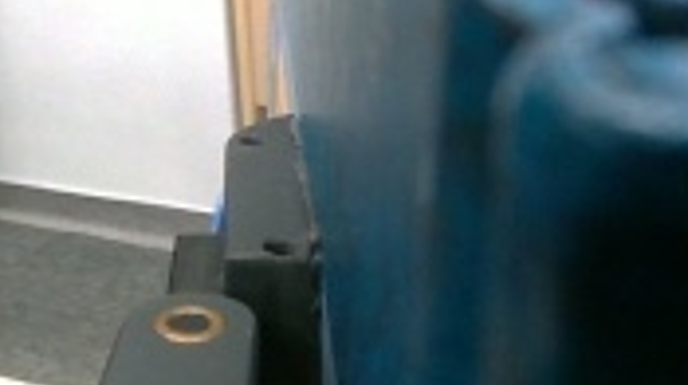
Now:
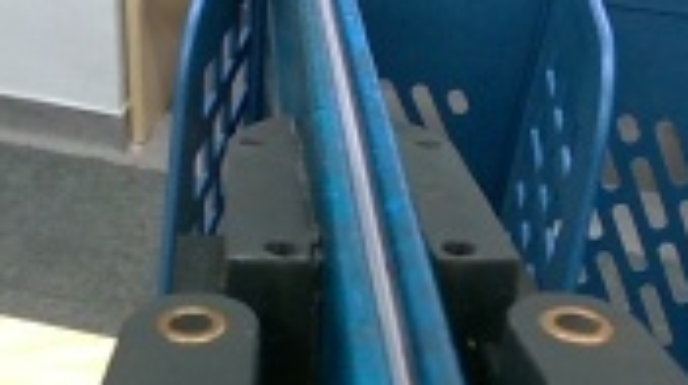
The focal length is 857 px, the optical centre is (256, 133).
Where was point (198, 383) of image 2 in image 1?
on the gripper
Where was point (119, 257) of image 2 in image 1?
hidden
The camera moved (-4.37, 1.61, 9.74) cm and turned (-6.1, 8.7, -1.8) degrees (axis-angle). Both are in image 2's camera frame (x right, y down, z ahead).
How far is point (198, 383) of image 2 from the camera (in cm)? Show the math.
In image 1: it moves with the camera, so can't triangulate
Depth by eye ≈ 6.3 cm
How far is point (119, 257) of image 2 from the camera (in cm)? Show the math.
In image 1: hidden, so can't triangulate
Depth by eye ≈ 140.5 cm
